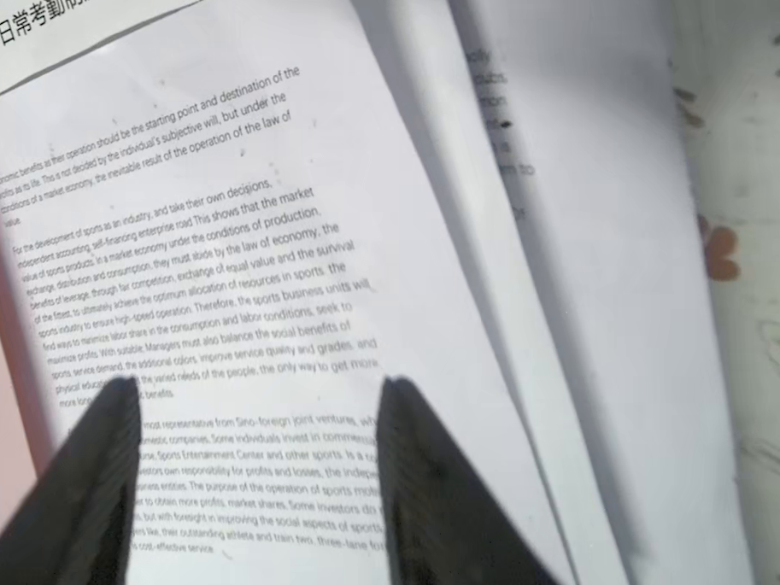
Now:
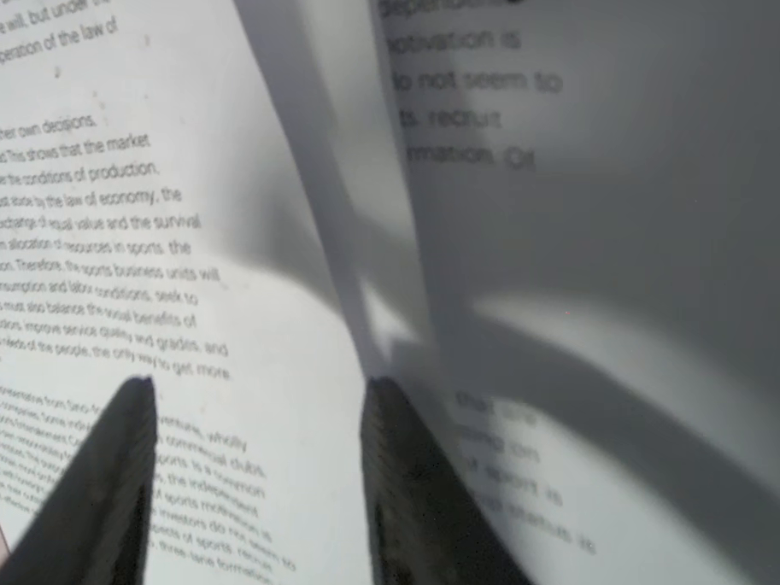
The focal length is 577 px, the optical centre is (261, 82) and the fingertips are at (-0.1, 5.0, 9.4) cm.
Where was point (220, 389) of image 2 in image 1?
[371, 377]
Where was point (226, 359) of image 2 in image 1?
[375, 350]
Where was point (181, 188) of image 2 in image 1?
[339, 222]
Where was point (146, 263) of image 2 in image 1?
[309, 285]
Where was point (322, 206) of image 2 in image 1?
[452, 219]
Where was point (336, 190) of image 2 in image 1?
[454, 214]
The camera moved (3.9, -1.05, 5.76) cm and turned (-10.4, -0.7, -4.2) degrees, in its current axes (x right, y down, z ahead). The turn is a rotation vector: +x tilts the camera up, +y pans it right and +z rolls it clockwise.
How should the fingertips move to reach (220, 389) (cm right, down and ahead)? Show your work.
Same point in image 1: (371, 377)
Lens distortion: small
Corrected for the turn = (371, 377) rotated by (10.4, 0.7, 4.2) degrees = (353, 262)
Parallax in x = 353 − 220 = 133 px
Pixels from centre = 353 − 261 = 92 px
Depth = (focal length × move right − pixels from centre × move ahead) ÷ parallax = (577 × 3.9 − 92 × 5.76) ÷ 133 = (2250.3 − 529.92) ÷ 133 = 1720.38 ÷ 133 = 12.9 cm
Right of the camera ≈ -0.9 cm
Down from the camera ≈ 6.4 cm
Offset = (right, down, depth) − fingertips = (-0.9, 6.4, 12.9) − (-0.1, 5.0, 9.4) = (-0.8, 1.4, 3.5) cm
Is that point where the fingertips would close? no
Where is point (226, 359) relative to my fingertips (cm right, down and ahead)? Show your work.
Same point in image 1: (375, 350)
Lens distortion: small
Corrected for the turn = (375, 350) rotated by (10.4, 0.7, 4.2) degrees = (360, 239)
Parallax in x = 360 − 226 = 134 px
Pixels from centre = 360 − 261 = 99 px
Depth = (focal length × move right − pixels from centre × move ahead) ÷ parallax = (577 × 3.9 − 99 × 5.76) ÷ 134 = (2250.3 − 570.24) ÷ 134 = 1680.06 ÷ 134 = 12.5 cm
Right of the camera ≈ -0.7 cm
Down from the camera ≈ 5.6 cm
Offset = (right, down, depth) − fingertips = (-0.7, 5.6, 12.5) − (-0.1, 5.0, 9.4) = (-0.6, 0.6, 3.1) cm
Is that point where the fingertips would close? no
